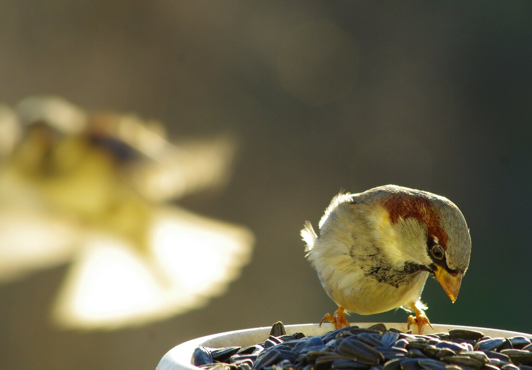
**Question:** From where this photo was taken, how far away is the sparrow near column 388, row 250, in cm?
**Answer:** 31.8 cm

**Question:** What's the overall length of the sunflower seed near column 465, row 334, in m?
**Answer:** 0.011 m

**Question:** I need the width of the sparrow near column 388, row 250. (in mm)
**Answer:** 58 mm

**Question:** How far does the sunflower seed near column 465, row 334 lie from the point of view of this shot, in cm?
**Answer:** 26.7 cm

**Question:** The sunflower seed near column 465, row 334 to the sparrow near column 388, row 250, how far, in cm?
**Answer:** 5.7 cm

